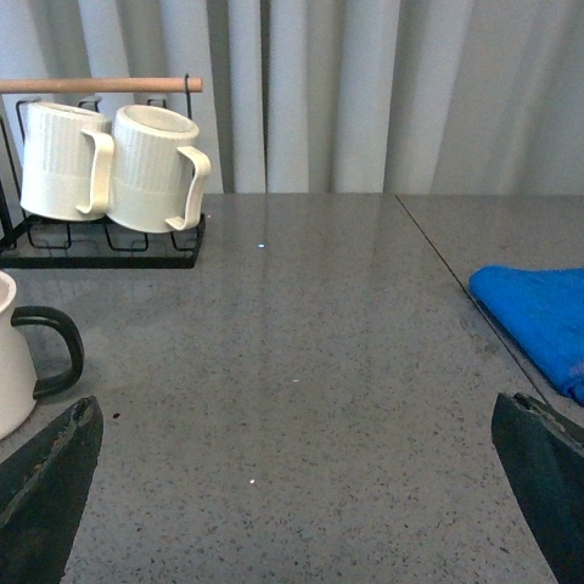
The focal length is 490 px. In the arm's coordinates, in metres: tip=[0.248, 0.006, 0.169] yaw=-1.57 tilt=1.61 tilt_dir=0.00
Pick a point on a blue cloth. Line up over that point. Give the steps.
Blue cloth: pixel (571, 321)
Where the gripper would land: below the picture
Gap right in the picture ~ 0.245 m
Gap up in the picture ~ 0.247 m
Picture right, in the arm's axes = (cos(yaw), sin(yaw)) = (cos(-1.57), sin(-1.57)) = (0.001, -1.000)
Picture up, in the arm's axes = (-sin(yaw), cos(yaw)) = (1.000, 0.001)
Move = gap right * picture right + gap up * picture up = 0.245 * (0.001, -1.000) + 0.247 * (1.000, 0.001) = (0.247, -0.245) m
New position = tip + move = (0.248, 0.006) + (0.247, -0.245) = (0.495, -0.239) m
Length of the move = sqrt(0.247**2 + (-0.245)**2) = 0.348 m
Lined up to begin with (within 0.02 m)? 0.348 >= 0.02, so no
